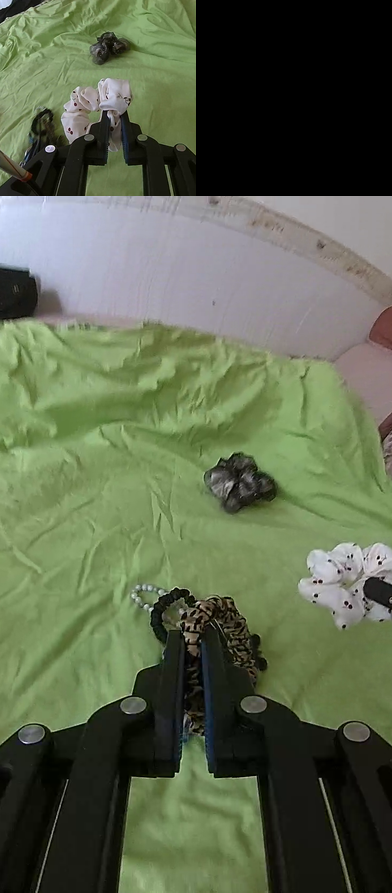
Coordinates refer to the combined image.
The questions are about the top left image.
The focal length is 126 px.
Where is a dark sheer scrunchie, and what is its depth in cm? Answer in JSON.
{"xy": [108, 47], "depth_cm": 31.3}
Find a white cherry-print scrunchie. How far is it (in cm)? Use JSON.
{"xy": [92, 103], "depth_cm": 13.0}
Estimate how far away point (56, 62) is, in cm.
36.3
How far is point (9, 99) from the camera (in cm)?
28.3
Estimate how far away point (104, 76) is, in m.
0.297
